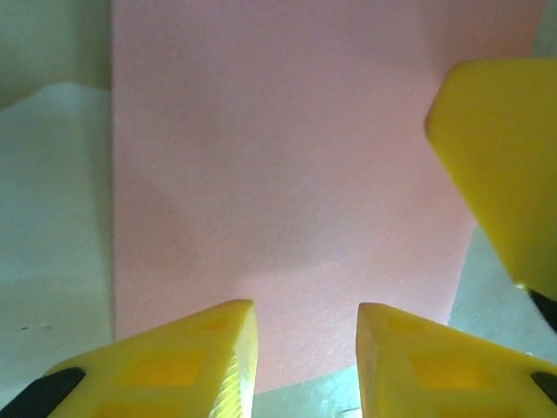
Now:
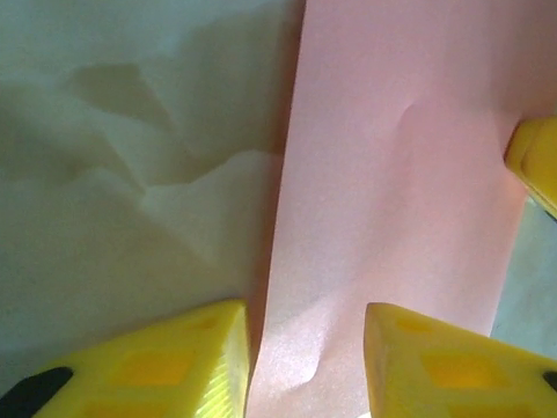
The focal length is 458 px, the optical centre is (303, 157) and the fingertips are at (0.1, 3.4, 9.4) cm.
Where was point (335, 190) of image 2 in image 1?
[202, 149]
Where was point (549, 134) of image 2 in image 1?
[454, 83]
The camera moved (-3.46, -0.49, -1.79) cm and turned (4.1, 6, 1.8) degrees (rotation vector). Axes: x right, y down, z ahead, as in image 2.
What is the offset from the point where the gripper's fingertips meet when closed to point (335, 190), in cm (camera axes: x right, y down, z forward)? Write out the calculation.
Same point in image 1: (202, 149)
Lens distortion: small
Without the rotation = (202, 149) rotated by (-4.1, -6, -1.8) degrees = (150, 186)
Shift in x = 150 - 335 = -185 px
Pixels from centre = 150 - 303 = -153 px
Depth = (focal length · move right - pixels from centre · move ahead) / shift = (458 · (-3.46) - (-153) · (-1.79)) / (-185) = (-1584.68 - 273.87) / (-185) = -1858.55 / (-185) = 10.0 cm
Right of the camera = (x - centre x) · depth / focal length = (335 - 303) · 10.0 / 458 = 0.7 cm
Down from the camera = (y - centre y) · depth / focal length = (190 - 157) · 10.0 / 458 = 0.7 cm
From the fingertips = (right, down, depth) - fingertips = (0.7, 0.7, 10.0) - (0.1, 3.4, 9.4) = (0.6, -2.7, 0.6) cm
If I closed now, would that point be between the fingertips? no
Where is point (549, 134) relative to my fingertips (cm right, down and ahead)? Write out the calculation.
Same point in image 1: (454, 83)
Lens distortion: small
Without the rotation = (454, 83) rotated by (-4.1, -6, -1.8) degrees = (400, 114)
Shift in x = 400 - 549 = -149 px
Pixels from centre = 400 - 303 = 97 px
Depth = (focal length · move right - pixels from centre · move ahead) / shift = (458 · (-3.46) - 97 · (-1.79)) / (-149) = (-1584.68 - (-173.63)) / (-149) = -1411.05 / (-149) = 9.5 cm
Right of the camera = (x - centre x) · depth / focal length = (549 - 303) · 9.5 / 458 = 5.1 cm
Down from the camera = (y - centre y) · depth / focal length = (134 - 157) · 9.5 / 458 = -0.5 cm
From the fingertips = (right, down, depth) - fingertips = (5.1, -0.5, 9.5) - (0.1, 3.4, 9.4) = (5.0, -3.9, 0.1) cm
If I closed now, would that point be between the fingertips? no
